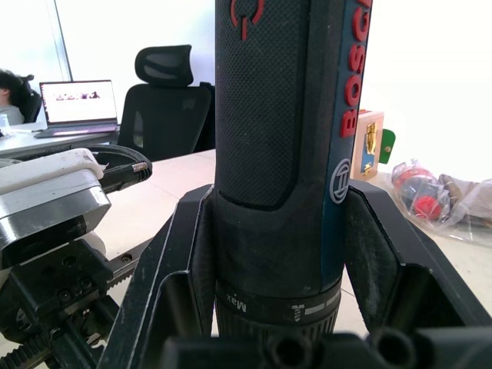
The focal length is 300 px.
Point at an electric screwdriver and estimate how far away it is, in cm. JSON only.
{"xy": [290, 57], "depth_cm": 6.2}
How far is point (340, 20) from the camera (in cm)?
6.1
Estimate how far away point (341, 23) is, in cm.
6.1
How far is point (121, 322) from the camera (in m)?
0.055
